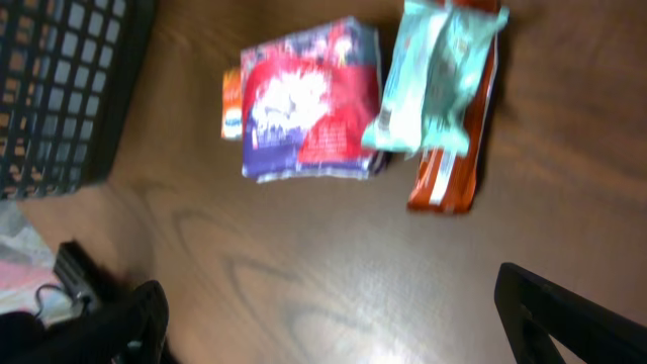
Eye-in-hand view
<question>From where the camera sits, does the spot at pixel (626,52) lie nearer than the spot at pixel (296,269)? Yes or no?</question>
<answer>yes</answer>
<question>So how far away from us is the spot at pixel (406,49) in this picture? Answer in a sentence.</question>
<answer>Along the camera's viewing axis, the spot at pixel (406,49) is 23.1 centimetres out.</answer>
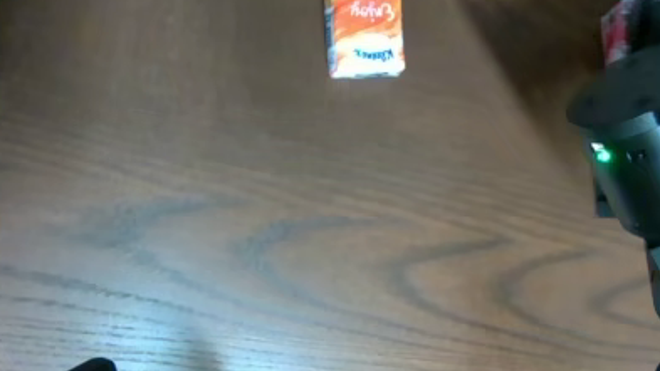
<question>So how far away from us is the spot at pixel (321,158) in this picture? Answer in a sentence.</question>
<answer>Along the camera's viewing axis, the spot at pixel (321,158) is 42.0 centimetres out.</answer>
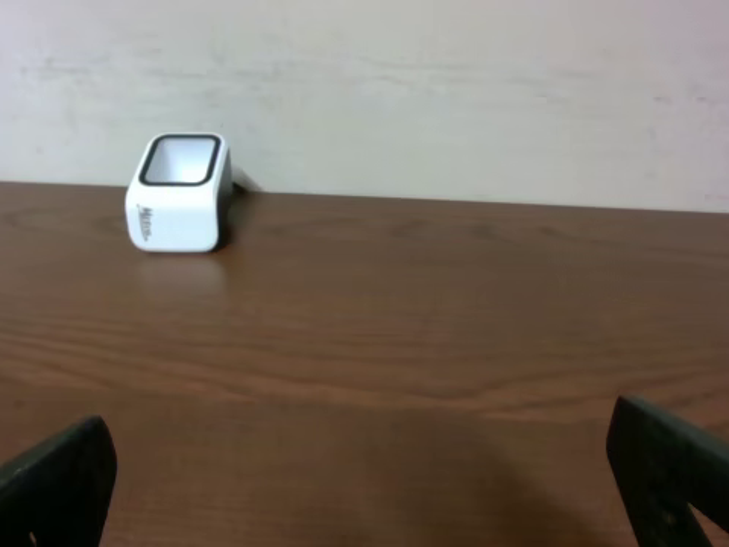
<question>So how far away from us is the spot at pixel (258,415) in this picture? Answer in a sentence.</question>
<answer>Along the camera's viewing axis, the spot at pixel (258,415) is 31.4 centimetres out.</answer>
